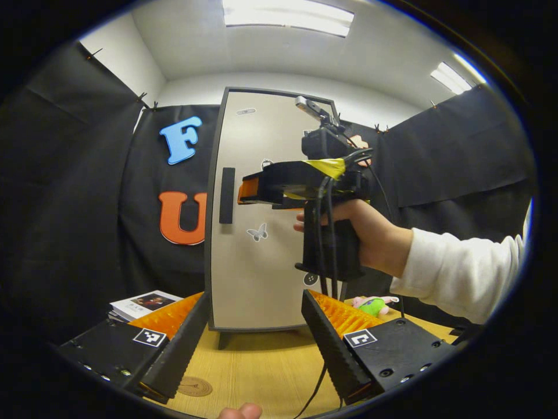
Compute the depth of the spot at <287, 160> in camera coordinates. 48.9 centimeters
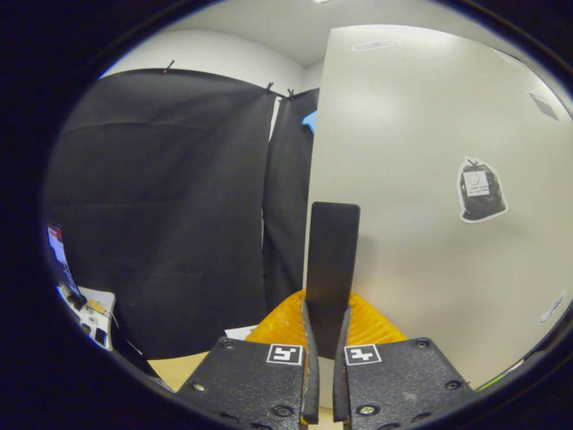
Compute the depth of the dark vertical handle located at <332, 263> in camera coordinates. 12.4 centimeters
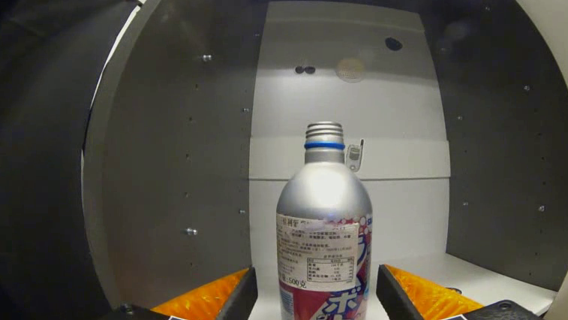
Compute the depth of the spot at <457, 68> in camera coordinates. 29.9 centimeters
